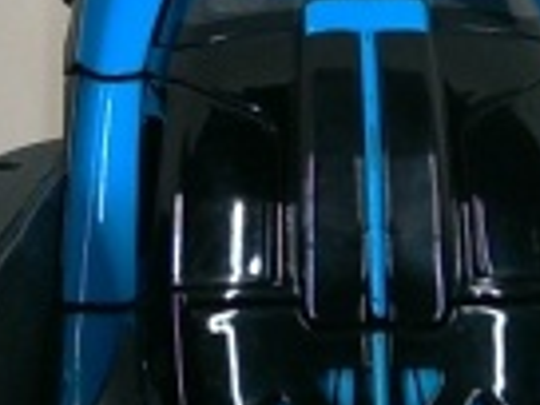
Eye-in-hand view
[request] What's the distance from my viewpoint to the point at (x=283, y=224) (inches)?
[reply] Around 2.8 inches.
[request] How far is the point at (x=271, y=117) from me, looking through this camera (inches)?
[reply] It's 2.9 inches away.
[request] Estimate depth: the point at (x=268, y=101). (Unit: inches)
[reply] Around 2.9 inches.
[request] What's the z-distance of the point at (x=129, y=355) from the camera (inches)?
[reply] 2.9 inches from the camera.
